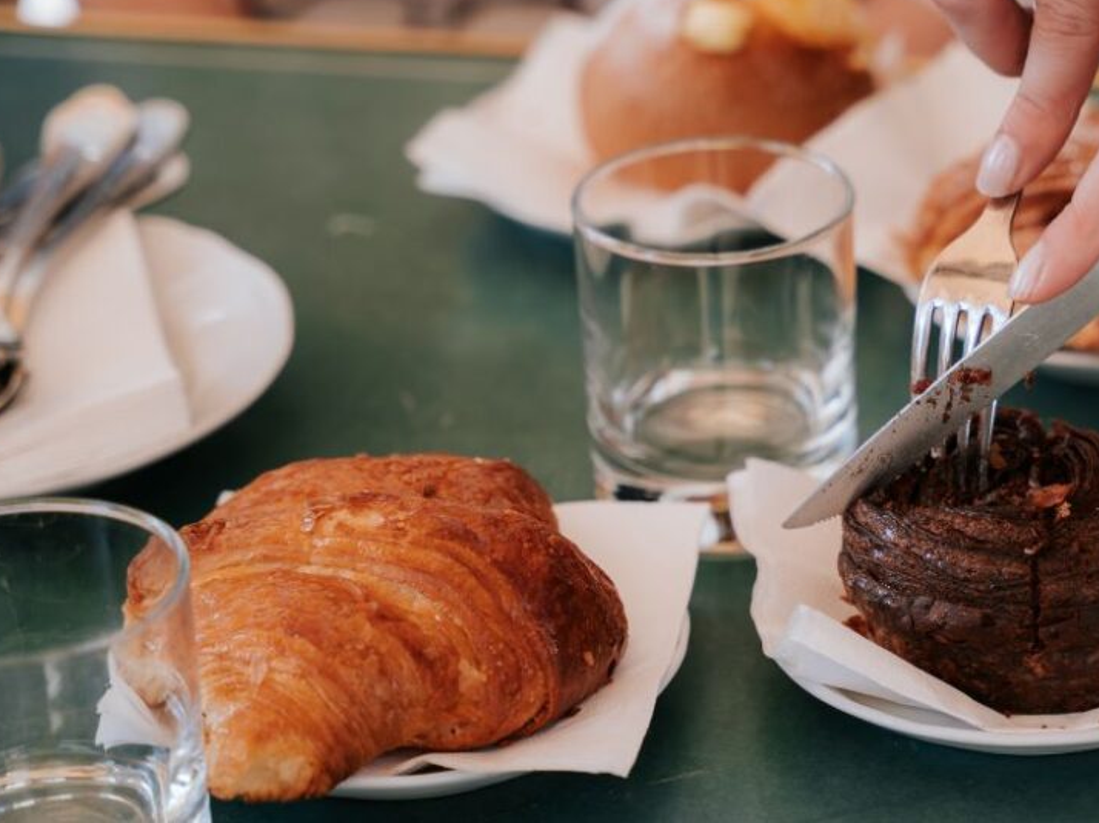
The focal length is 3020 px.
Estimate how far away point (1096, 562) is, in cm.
74.8
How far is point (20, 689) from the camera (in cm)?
66.6
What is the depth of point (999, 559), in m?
0.75
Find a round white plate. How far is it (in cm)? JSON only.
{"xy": [1092, 737], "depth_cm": 74.7}
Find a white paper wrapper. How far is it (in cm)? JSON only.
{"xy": [630, 693], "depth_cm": 75.3}
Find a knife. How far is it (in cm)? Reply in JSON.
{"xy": [1064, 313], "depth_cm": 75.1}
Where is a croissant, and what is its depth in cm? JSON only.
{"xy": [382, 619], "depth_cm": 71.9}
